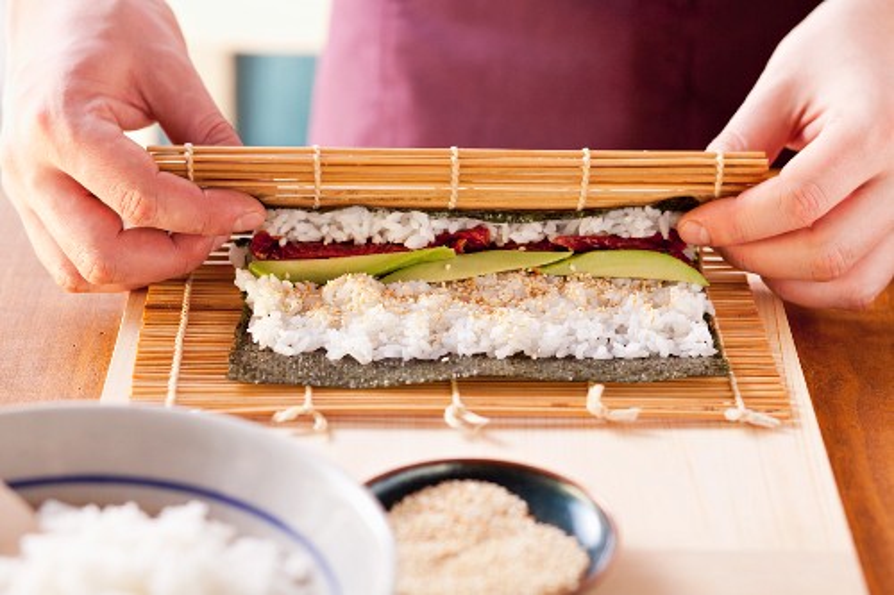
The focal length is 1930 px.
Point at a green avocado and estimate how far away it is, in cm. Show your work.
Pixel: (347, 265)
Endpoints: (253, 272), (455, 254)
Size in pixels = √((455 − 253)² + (272 − 254)²) = 203 px
Actual size ≈ 8.7 cm
Depth = focal length × actual size ÷ size in pixels = 1930 × 8.7 ÷ 203 = 82.7 cm
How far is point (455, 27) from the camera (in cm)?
109.0
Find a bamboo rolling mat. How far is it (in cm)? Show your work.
Pixel: (437, 397)
Endpoints: (136, 354), (780, 381)
Size in pixels = √((780 − 136)² + (381 − 354)²) = 645 px
Actual size ≈ 26.0 cm
Depth = focal length × actual size ÷ size in pixels = 1930 × 26.0 ÷ 645 = 77.8 cm
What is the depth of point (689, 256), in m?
0.849
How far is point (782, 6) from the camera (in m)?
1.047
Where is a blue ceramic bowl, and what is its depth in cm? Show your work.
Pixel: (526, 486)
Endpoints: (371, 479), (615, 531)
Size in pixels = √((615 − 371)² + (531 − 479)²) = 249 px
Actual size ≈ 8.6 cm
Depth = focal length × actual size ÷ size in pixels = 1930 × 8.6 ÷ 249 = 66.7 cm
